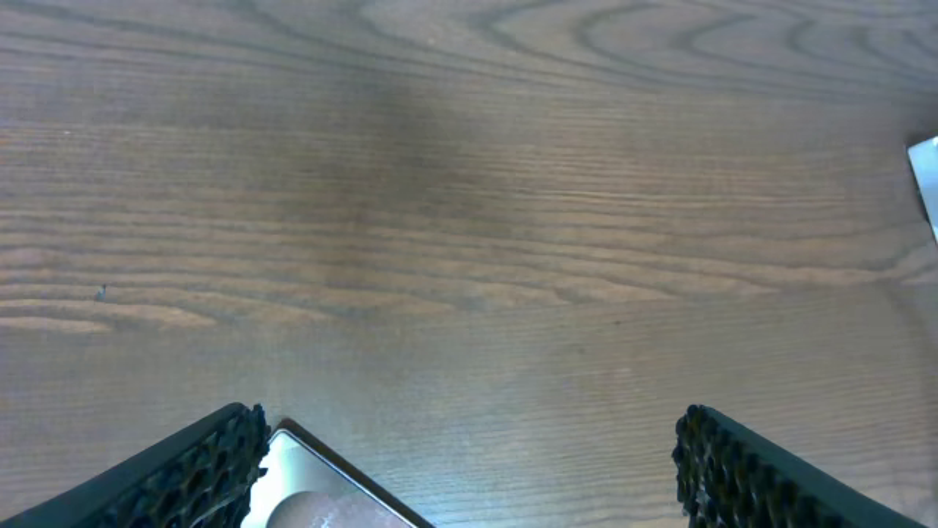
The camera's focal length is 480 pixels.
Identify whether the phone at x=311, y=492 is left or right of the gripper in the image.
Left.
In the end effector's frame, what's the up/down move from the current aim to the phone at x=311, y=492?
7.4 inches down in the wrist view.
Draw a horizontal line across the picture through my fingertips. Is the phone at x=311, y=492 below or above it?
In the picture, the phone at x=311, y=492 is below the fingertips.
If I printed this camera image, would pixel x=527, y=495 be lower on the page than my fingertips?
Yes.
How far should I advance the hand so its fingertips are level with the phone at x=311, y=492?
5.3 inches.
